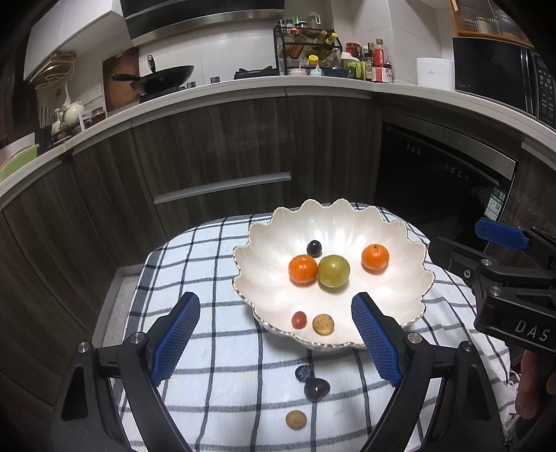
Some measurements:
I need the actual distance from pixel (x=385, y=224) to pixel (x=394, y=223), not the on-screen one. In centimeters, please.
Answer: 1.8
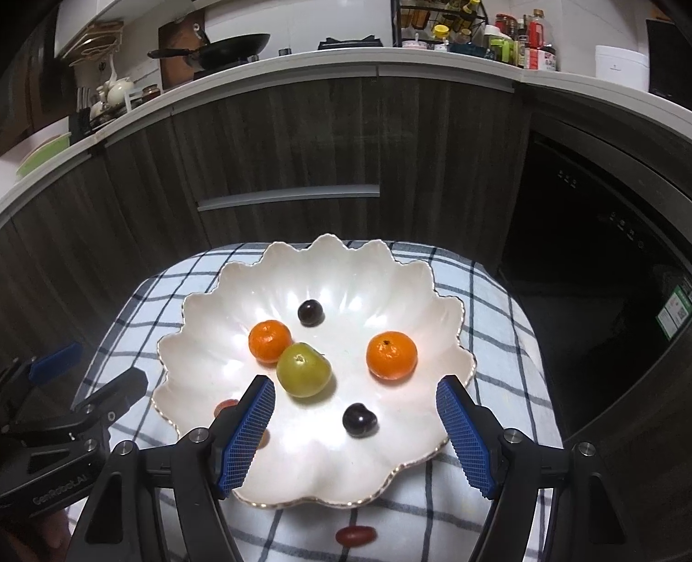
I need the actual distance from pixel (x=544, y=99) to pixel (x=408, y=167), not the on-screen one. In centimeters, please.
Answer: 41.8
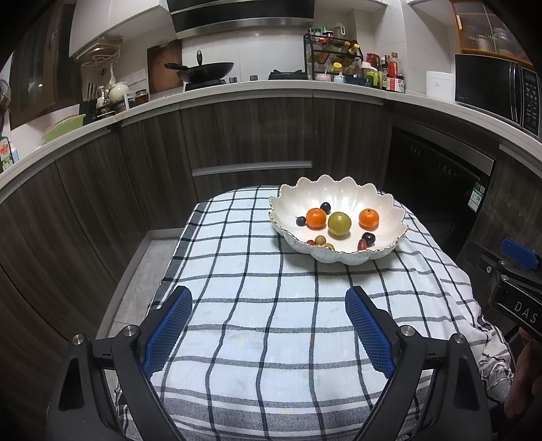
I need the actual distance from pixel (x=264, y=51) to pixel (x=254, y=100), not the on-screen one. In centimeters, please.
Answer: 66.2
